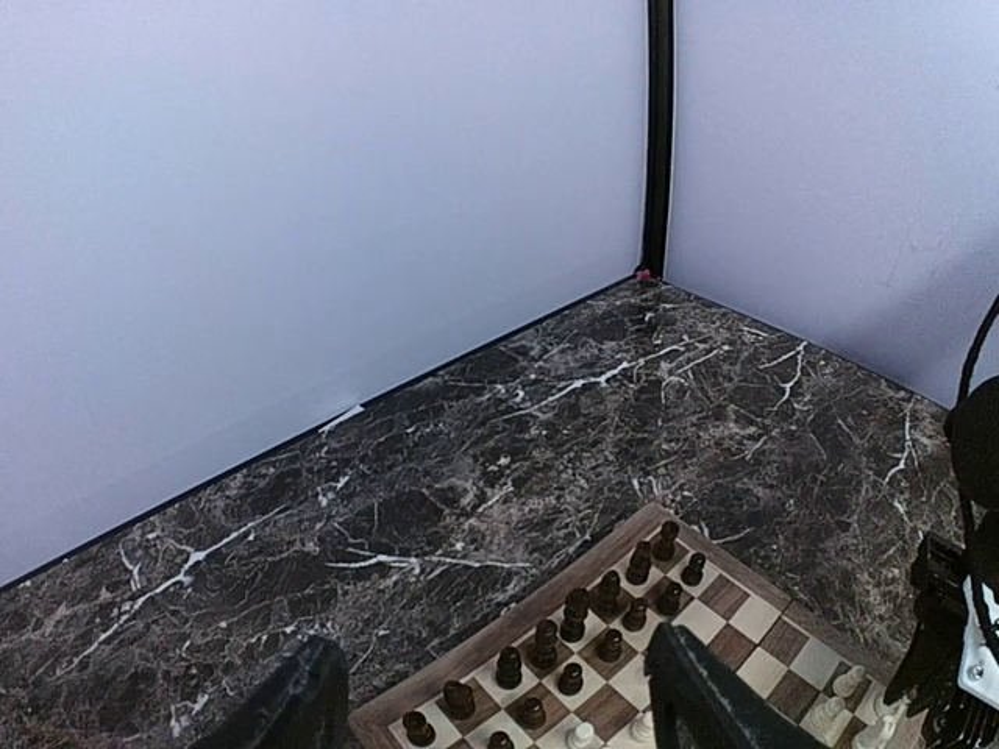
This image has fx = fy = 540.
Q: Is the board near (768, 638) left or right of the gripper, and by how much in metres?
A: right: 0.191
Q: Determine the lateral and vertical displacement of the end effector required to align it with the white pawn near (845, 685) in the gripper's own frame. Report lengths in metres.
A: right: 0.231, then down: 0.201
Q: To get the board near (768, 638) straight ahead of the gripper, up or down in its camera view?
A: down
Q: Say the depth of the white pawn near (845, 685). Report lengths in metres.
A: 0.255
